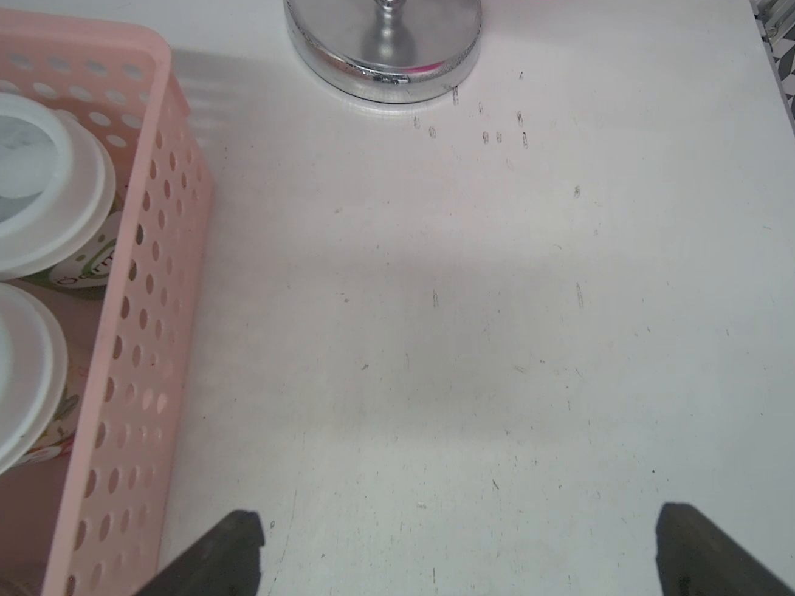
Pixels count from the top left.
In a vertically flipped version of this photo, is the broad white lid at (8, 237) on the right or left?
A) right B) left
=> B)
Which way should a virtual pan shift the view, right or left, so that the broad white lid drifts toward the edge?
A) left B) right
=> B)
